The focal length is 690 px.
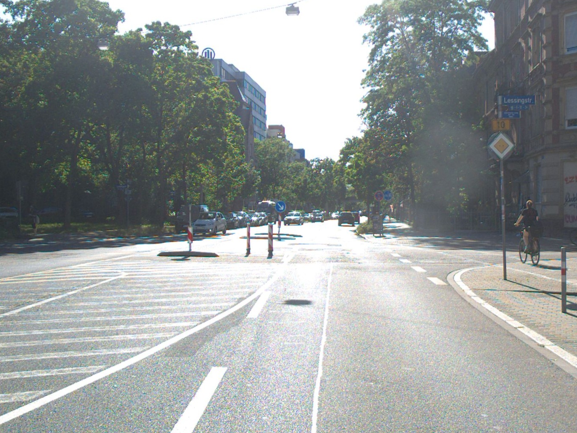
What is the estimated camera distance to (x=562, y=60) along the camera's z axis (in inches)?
1324

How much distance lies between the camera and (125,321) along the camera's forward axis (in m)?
9.32

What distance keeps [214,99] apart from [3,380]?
41.9 metres

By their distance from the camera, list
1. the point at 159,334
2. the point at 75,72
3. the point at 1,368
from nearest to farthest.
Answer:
1. the point at 1,368
2. the point at 159,334
3. the point at 75,72

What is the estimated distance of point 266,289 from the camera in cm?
1297

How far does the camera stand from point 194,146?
166ft

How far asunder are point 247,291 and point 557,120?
86.6 feet

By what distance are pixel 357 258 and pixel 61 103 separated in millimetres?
35172

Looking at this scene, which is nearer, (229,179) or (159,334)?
(159,334)

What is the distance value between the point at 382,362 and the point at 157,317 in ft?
12.7

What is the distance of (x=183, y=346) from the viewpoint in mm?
7717

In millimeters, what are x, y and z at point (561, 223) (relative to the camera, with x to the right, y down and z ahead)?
(13721, 338, 33804)

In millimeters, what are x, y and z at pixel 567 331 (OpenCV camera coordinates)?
(3518, 1385, 8474)

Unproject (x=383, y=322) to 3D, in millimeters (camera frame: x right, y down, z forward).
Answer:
(1277, 1353, 9167)

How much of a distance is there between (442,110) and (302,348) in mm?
40641

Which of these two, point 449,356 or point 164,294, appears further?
point 164,294

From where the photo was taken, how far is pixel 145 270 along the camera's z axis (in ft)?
55.7

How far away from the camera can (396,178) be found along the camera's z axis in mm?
62639

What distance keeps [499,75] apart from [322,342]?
4429 cm

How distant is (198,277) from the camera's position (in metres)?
15.3

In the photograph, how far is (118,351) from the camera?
749 cm

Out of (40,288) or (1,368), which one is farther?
(40,288)

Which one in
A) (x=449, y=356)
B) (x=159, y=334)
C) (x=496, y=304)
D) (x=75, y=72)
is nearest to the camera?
(x=449, y=356)
